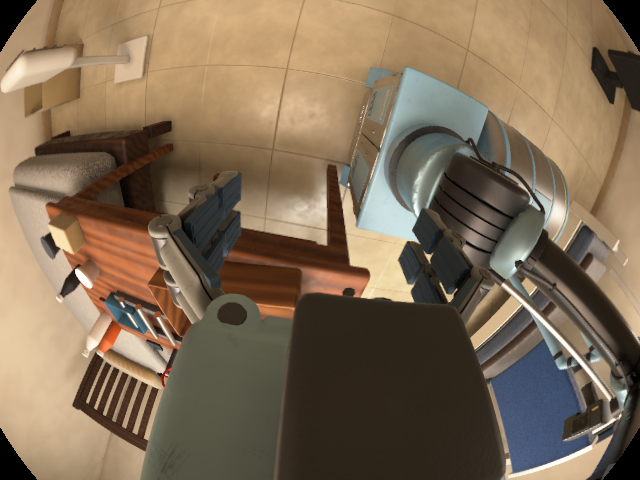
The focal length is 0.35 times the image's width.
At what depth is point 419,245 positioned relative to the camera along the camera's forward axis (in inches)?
6.00

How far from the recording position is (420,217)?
0.141 meters

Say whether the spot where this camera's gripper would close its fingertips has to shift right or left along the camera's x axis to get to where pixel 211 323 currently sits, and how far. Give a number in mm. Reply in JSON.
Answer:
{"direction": "left", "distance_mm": 32}

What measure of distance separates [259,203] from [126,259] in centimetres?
82.8

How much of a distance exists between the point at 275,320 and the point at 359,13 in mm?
1165

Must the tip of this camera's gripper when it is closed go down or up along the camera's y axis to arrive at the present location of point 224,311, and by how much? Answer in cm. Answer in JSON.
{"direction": "down", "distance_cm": 3.2}

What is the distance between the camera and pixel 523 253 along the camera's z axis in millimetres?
187

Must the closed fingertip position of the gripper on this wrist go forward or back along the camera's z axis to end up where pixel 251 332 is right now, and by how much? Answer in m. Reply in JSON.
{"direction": "back", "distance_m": 0.101}

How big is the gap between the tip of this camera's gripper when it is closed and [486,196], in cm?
20.0

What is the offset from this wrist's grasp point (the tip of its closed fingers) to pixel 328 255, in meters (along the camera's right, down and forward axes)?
(0.011, 0.044, 0.294)

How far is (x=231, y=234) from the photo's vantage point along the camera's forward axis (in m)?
0.136

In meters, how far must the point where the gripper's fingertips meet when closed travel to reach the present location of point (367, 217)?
0.396

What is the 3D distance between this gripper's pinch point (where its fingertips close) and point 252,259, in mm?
270

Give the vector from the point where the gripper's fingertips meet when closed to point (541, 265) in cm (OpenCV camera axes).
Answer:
(27.4, 4.6, 3.2)

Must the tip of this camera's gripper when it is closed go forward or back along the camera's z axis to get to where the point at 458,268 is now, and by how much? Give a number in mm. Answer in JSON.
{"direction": "back", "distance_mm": 54}

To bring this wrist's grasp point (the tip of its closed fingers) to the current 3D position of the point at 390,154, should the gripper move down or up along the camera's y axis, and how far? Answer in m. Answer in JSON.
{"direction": "up", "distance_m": 0.155}

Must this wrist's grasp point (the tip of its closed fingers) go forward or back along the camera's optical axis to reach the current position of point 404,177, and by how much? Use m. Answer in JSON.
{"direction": "forward", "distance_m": 0.210}

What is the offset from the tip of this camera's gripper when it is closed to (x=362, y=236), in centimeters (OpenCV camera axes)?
(24.3, -0.7, 114.1)

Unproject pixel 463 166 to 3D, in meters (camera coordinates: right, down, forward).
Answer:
(0.176, -0.090, 0.225)

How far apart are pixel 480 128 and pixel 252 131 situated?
36.95 inches
